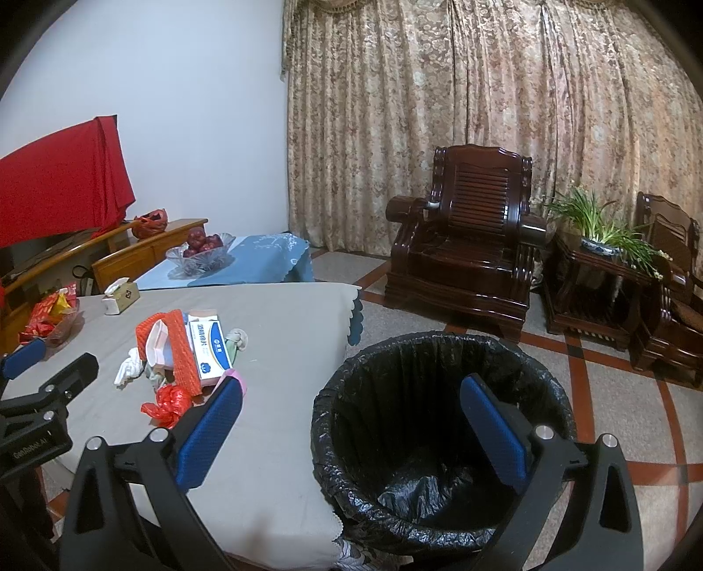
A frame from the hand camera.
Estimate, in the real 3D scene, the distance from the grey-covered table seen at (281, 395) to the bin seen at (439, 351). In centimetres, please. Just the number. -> 25.6
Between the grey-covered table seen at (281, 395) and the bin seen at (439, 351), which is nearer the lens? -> grey-covered table
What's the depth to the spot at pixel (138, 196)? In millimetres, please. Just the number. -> 1300
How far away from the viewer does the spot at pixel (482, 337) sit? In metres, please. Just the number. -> 0.407
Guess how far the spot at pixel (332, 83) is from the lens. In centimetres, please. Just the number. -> 190.3
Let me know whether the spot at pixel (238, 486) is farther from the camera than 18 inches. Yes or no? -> no
